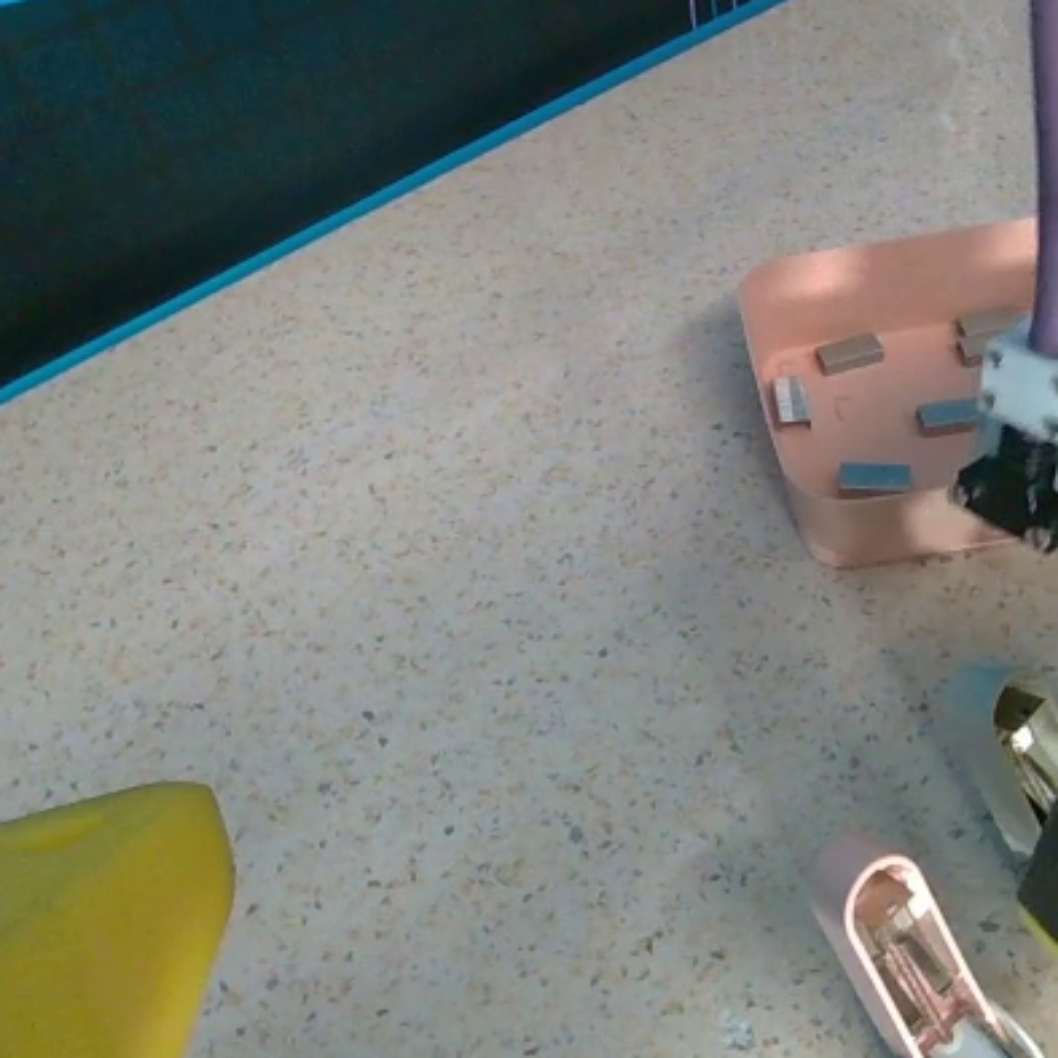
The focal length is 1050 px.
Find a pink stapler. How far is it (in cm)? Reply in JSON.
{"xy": [900, 949], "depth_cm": 23.4}
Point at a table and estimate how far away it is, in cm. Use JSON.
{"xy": [484, 573], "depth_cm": 38.0}
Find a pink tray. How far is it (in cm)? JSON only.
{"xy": [820, 524], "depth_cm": 34.3}
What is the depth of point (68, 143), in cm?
47.7
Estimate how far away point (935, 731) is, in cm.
31.9
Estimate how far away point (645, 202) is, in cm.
53.2
